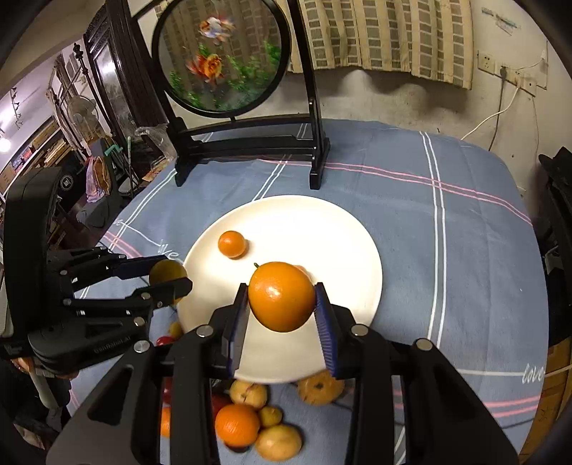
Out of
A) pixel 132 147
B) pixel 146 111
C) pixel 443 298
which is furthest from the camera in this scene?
pixel 132 147

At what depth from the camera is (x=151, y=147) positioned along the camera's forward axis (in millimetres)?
1303

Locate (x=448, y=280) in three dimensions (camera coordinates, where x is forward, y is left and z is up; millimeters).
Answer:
(213, -206, -59)

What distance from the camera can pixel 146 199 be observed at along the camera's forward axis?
47.7 centimetres

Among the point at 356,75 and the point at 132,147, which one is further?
the point at 132,147

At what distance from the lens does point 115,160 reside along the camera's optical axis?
1.466m

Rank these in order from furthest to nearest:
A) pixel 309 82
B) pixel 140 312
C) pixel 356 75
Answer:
pixel 356 75, pixel 309 82, pixel 140 312

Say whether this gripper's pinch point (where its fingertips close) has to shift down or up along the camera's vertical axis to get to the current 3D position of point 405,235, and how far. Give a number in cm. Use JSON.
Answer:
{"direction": "up", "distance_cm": 3.4}

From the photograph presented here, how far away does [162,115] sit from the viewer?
1.283 meters

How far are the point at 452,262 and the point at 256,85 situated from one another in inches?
16.50

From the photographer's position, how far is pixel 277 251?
0.303 metres

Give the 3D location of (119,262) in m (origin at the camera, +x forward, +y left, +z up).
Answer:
(0.153, 0.145, -0.025)

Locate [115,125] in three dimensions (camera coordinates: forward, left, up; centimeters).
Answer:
(126.8, 140.8, 91.0)

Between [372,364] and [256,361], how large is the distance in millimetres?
188

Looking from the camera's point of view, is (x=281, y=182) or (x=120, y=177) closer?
(x=281, y=182)

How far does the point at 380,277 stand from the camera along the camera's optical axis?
0.219 metres

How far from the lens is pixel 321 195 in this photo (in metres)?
0.369

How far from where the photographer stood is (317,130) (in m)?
0.359

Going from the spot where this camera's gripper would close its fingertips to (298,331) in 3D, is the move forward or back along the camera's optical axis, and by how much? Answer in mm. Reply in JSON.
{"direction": "forward", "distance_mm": 99}

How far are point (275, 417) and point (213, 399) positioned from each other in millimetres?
67

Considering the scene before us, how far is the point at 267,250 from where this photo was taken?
30.7cm

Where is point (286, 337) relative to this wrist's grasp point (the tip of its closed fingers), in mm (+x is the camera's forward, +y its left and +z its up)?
(97, -3, -80)

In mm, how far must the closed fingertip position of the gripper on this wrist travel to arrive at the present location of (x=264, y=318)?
27

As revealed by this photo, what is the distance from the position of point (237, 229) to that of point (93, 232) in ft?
6.377

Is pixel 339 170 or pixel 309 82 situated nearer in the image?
pixel 309 82

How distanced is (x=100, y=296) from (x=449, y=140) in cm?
83.9

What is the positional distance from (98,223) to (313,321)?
205.3cm
